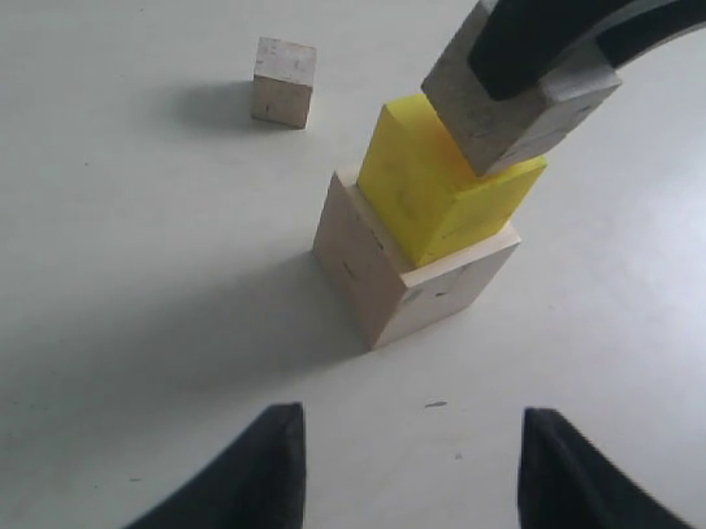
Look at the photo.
Which item is closer to the fingertips of the robot's gripper, the smallest pale cube at (284, 65) or the grained cube at (498, 135)? grained cube
Out of reach or not: with a 9 cm straight-line reach from the fingertips, is the yellow cube at (420, 185) out of reach? (yes/no) Yes.
